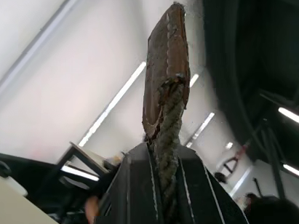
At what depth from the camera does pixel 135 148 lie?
0.084 meters

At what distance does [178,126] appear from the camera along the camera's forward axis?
0.249 feet

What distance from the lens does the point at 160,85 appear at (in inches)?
3.17

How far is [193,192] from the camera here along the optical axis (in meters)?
0.064

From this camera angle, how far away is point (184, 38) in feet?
0.298

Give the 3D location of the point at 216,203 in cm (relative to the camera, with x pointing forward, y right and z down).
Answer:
(6.4, 1.5, 2.0)

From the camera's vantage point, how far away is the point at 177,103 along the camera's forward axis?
0.076 m

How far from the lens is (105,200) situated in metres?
0.067

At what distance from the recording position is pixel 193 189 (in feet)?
0.213

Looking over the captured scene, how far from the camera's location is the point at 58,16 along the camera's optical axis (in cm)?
135.5

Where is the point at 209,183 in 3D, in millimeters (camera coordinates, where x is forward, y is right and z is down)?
(68, 14, 17)
